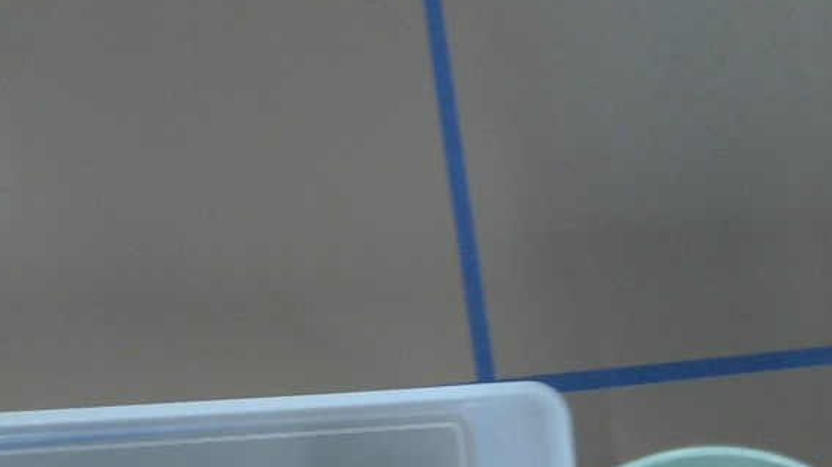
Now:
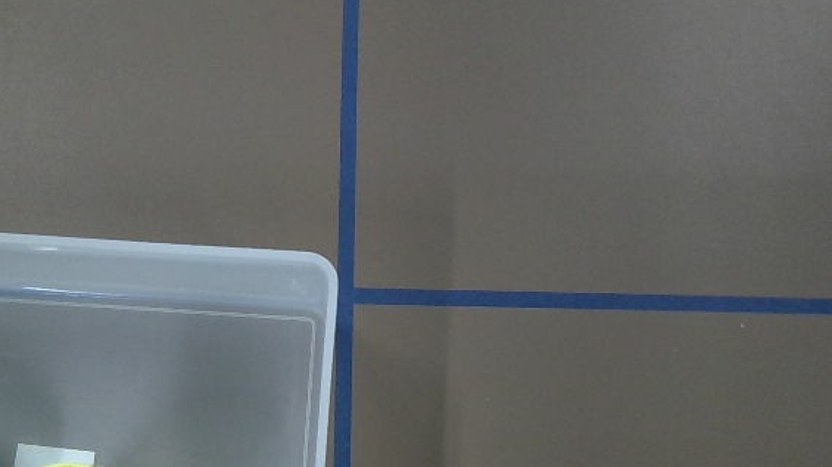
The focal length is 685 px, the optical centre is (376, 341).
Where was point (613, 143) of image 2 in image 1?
out of view
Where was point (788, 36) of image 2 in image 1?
out of view
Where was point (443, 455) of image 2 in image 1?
out of view
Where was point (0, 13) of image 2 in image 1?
[103, 42]
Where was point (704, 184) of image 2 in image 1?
out of view
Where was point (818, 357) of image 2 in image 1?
out of view
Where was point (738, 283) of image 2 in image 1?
out of view
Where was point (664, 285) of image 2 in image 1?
out of view
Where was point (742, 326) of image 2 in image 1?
out of view
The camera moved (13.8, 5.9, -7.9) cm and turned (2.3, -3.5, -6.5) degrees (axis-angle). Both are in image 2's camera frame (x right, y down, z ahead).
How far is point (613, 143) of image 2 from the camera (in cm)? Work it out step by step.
In image 1: out of view, so can't triangulate
Estimated depth ≈ 42.6 cm
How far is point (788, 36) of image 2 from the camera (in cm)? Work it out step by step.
In image 1: out of view, so can't triangulate
Estimated depth ≈ 43.8 cm
